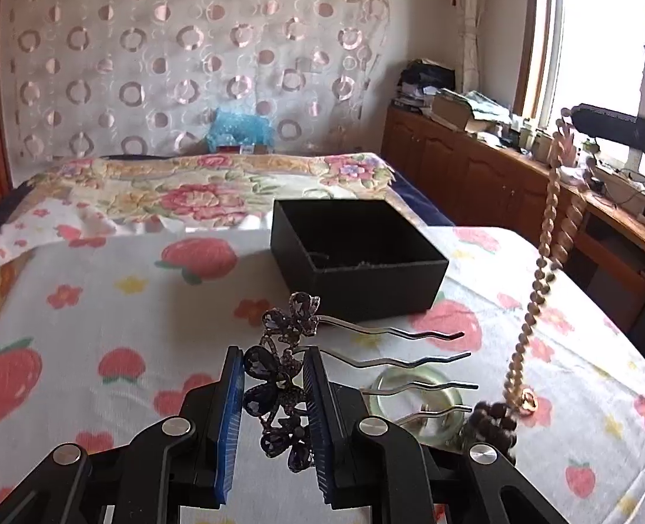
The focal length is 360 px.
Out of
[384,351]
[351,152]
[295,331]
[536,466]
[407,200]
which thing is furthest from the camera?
[351,152]

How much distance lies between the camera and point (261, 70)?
6.220ft

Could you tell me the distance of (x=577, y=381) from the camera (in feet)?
0.901

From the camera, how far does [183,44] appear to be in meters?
1.631

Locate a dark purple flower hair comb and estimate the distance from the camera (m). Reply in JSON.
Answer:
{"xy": [284, 391], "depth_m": 0.112}

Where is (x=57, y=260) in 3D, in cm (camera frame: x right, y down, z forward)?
(-27.3, -0.3, 30.3)

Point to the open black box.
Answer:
[355, 259]

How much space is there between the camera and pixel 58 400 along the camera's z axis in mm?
181

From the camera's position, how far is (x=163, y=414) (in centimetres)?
19.8

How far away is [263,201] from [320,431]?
44.05 inches

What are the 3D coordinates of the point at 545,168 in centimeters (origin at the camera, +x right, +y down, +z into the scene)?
(105.7, -43.0, 141.9)

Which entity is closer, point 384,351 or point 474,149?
point 384,351

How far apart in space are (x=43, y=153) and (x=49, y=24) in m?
0.790

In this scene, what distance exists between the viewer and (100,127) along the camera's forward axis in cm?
168.6

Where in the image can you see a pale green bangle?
(417,400)

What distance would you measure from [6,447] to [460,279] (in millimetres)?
444

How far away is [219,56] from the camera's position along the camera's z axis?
1755mm

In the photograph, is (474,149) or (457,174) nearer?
(474,149)

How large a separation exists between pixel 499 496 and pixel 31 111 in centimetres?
235.7

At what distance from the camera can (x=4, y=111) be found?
134.5cm
